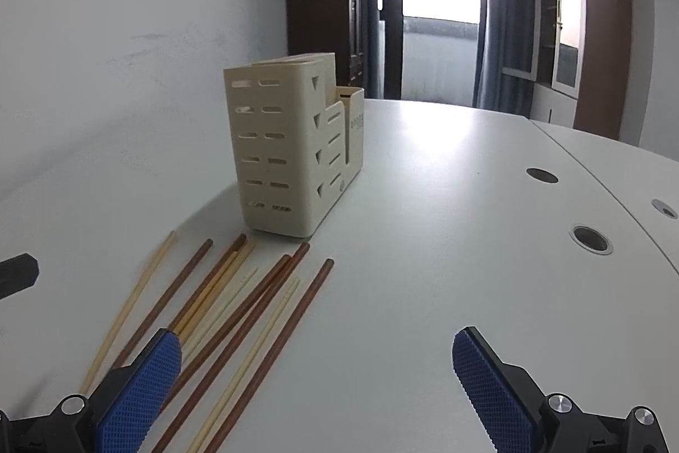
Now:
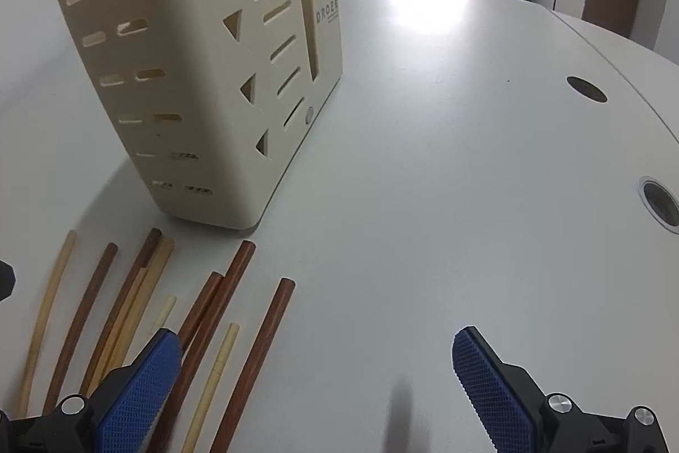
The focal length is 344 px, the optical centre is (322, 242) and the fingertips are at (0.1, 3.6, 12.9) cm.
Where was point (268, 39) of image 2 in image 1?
[329, 132]
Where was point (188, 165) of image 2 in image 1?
[280, 191]
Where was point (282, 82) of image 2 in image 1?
[331, 159]
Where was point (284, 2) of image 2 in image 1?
[337, 112]
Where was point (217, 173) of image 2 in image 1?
[299, 197]
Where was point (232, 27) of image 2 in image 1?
[316, 121]
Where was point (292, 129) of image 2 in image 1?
[333, 189]
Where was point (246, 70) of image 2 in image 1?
[318, 145]
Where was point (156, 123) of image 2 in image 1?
[268, 163]
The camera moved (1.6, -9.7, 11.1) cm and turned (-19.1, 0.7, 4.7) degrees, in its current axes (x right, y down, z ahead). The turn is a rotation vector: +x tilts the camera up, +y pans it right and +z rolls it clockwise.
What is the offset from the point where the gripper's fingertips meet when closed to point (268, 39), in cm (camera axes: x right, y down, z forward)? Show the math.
Same point in image 1: (329, 132)
Lens distortion: too large to triangulate
Estimated depth ≈ 14.0 cm
Right of the camera ≈ -2.5 cm
Down from the camera ≈ -9.5 cm
From the fingertips = (right, down, depth) - fingertips = (-2.5, -9.5, 14.0) - (0.1, 3.6, 12.9) = (-2.6, -13.1, 1.1) cm
Would closing now pinch that exact spot? no
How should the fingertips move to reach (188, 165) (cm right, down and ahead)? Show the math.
Same point in image 1: (280, 191)
Lens distortion: small
With the camera's turn undone = (280, 191) rotated by (19.1, -0.7, -4.7) degrees = (261, 67)
Parallax in y = 67 - 165 = -98 px
Pixels from centre = 67 - 242 = -175 px
Depth = (focal length · move down - pixels from centre · move ahead) / parallax = (344 · (-9.7) - (-175) · 11.1) / (-98) = (-3336.8 - (-1942.5)) / (-98) = -1394.3 / (-98) = 14.2 cm
Right of the camera ≈ -6.0 cm
Down from the camera ≈ -3.4 cm
From the fingertips = (right, down, depth) - fingertips = (-6.0, -3.4, 14.2) - (0.1, 3.6, 12.9) = (-6.1, -7.0, 1.3) cm
Would closing now pinch that exact spot? no
